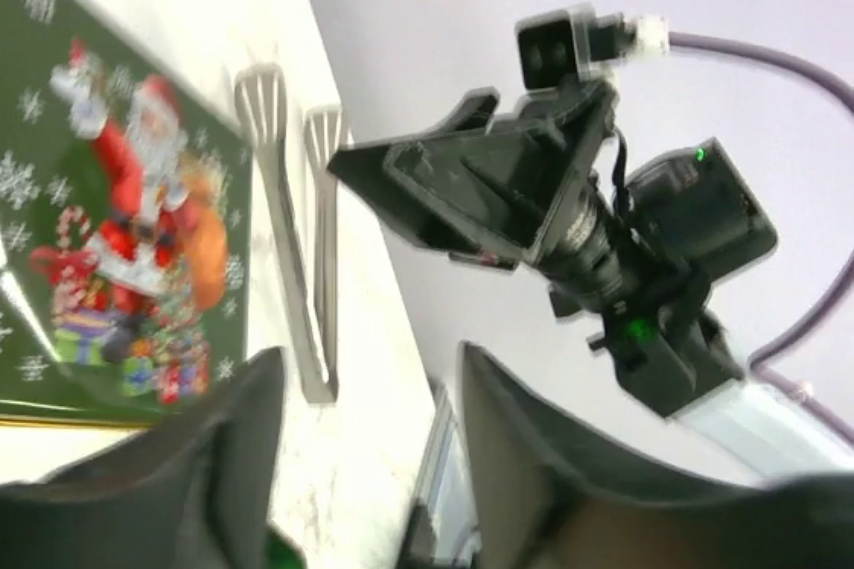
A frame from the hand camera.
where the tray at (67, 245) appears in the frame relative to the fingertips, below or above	Above
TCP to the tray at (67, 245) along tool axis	6.9 centimetres
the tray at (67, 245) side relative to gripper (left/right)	Left
